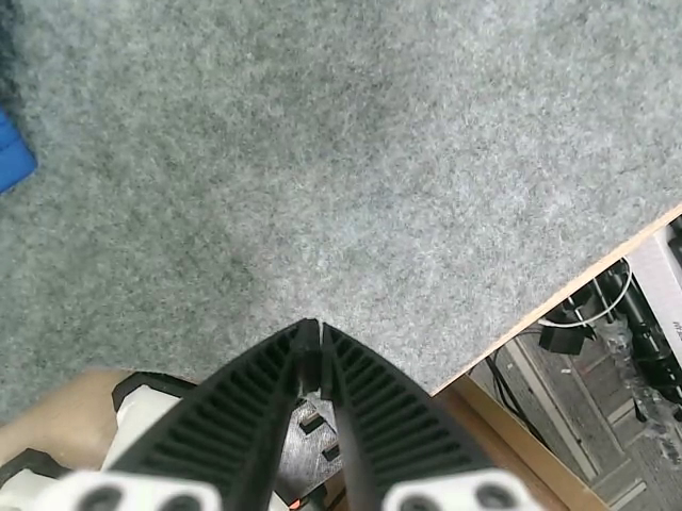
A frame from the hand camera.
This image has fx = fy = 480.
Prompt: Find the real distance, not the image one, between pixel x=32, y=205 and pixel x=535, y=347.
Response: It's about 989 millimetres.

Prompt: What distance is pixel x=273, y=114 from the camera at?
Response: I'd estimate 182 millimetres.

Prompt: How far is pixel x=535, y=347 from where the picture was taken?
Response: Roughly 1001 millimetres from the viewpoint.

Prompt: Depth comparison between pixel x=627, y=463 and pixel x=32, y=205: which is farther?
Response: The more distant is pixel x=627, y=463.

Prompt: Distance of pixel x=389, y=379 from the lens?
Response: It's about 109 millimetres away.

